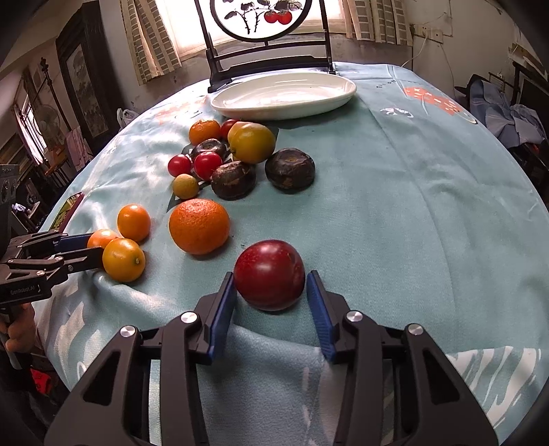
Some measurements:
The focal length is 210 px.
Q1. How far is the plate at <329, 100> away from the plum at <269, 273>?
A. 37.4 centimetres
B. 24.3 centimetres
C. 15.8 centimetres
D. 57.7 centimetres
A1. B

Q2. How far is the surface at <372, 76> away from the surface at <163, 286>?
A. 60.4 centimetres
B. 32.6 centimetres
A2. A

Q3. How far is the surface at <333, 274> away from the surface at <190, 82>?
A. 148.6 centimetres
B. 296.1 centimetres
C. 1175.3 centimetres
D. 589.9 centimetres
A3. A

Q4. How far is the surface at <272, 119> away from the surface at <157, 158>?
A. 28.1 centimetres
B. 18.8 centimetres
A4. B

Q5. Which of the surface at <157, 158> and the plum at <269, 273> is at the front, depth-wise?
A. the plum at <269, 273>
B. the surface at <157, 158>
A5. A

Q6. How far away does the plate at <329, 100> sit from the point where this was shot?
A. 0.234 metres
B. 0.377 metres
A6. A

